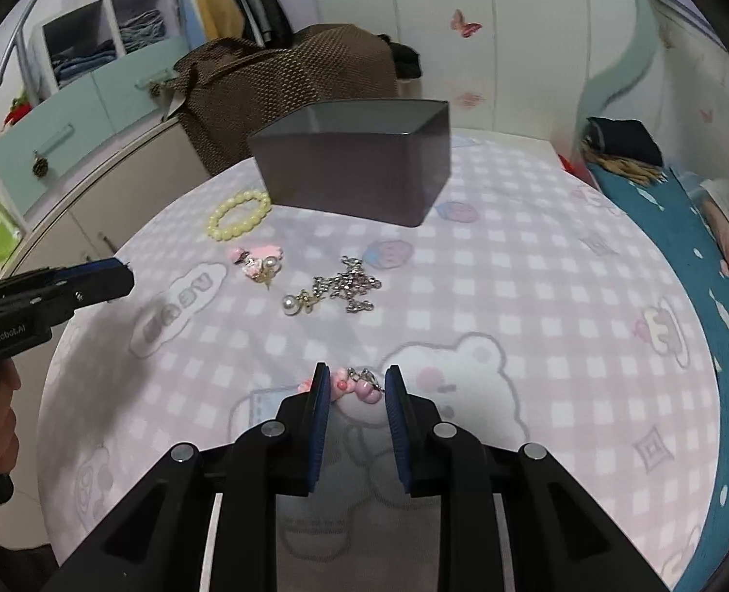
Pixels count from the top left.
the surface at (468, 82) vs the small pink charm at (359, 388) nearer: The small pink charm at (359, 388)
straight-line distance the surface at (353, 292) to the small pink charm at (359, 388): 6 cm
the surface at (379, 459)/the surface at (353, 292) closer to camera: The surface at (379, 459)
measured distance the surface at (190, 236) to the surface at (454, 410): 26 cm
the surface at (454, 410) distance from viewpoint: 12 cm
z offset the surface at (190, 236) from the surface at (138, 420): 12 cm
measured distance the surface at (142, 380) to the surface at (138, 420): 3 cm
